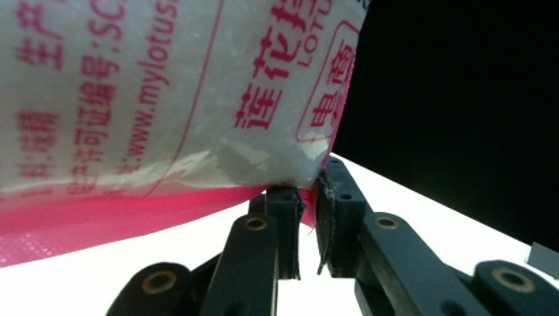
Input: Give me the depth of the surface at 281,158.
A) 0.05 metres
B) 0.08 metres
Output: B)
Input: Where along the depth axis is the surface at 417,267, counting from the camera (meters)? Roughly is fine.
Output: 0.06 metres
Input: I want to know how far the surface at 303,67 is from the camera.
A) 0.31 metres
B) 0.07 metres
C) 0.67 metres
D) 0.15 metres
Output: B)
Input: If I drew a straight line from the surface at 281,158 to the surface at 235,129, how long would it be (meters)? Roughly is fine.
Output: 0.02 metres
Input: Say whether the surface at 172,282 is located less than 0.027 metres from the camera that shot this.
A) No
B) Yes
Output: A)
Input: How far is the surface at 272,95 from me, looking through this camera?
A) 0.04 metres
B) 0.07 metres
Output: B)
